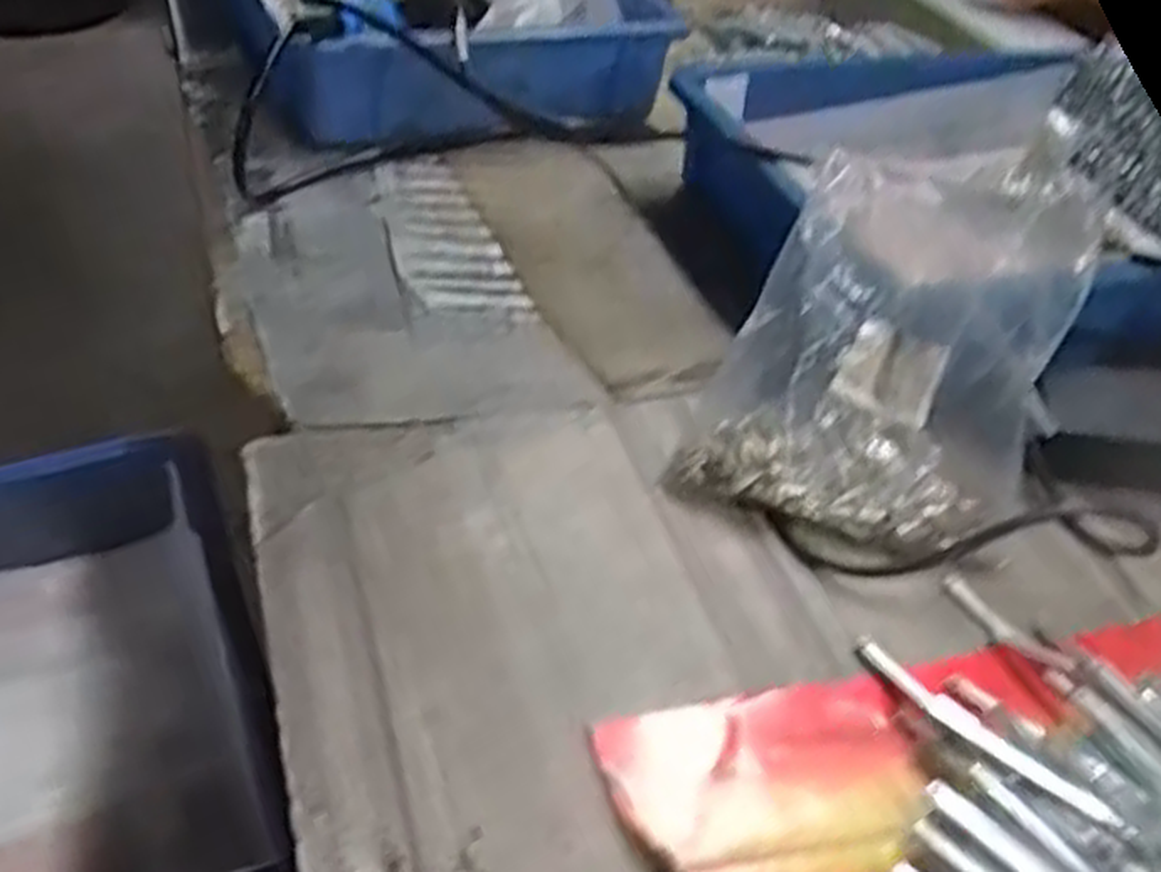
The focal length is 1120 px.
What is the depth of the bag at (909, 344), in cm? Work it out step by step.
Endpoints: (1044, 129), (897, 553)
Actual size ≈ 20.8 cm
Apparent size = √((1044 − 897)² + (553 − 129)²) = 449 px
Distance = focal length × actual size / apparent size = 1120 × 20.8 / 449 = 51.9 cm
